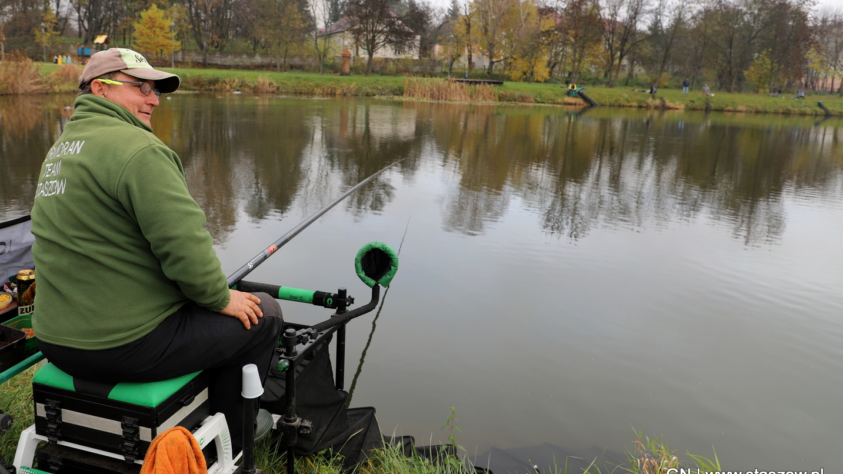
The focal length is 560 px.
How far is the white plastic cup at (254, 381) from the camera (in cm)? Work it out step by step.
Opposite edges: (252, 363), (252, 398)
True size: about 10.7 cm
Size in the image = 398 - 363 = 35 px
Depth = focal length * true size / size in the image = 560 * 10.7 / 35 = 171.2 cm
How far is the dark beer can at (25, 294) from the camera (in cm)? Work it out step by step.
Opposite edges: (25, 269), (28, 313)
True size: about 19.1 cm
Size in the image = sqrt((28 - 25)^2 + (313 - 269)^2) = 44 px
Depth = focal length * true size / size in the image = 560 * 19.1 / 44 = 243.1 cm
